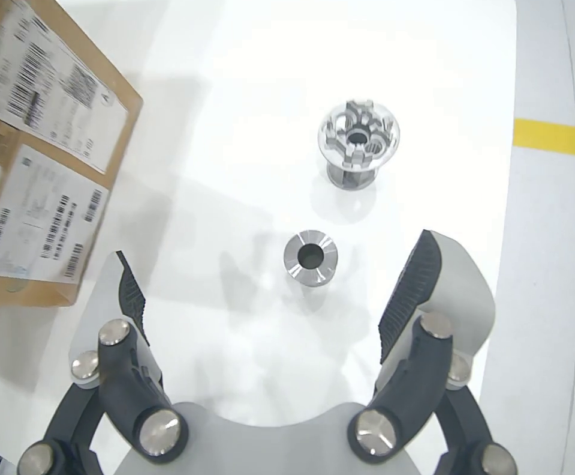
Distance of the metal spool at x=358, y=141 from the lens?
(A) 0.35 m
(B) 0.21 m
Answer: B
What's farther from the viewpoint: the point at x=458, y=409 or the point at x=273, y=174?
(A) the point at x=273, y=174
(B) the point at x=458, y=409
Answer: A
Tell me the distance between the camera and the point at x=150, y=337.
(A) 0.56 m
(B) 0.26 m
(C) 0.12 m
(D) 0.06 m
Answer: B
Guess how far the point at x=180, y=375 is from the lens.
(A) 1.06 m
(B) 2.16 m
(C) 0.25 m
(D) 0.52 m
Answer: C
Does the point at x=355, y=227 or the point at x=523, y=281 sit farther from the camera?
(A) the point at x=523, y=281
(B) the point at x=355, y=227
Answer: A
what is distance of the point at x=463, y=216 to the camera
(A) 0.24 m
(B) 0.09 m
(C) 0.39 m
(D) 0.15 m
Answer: A
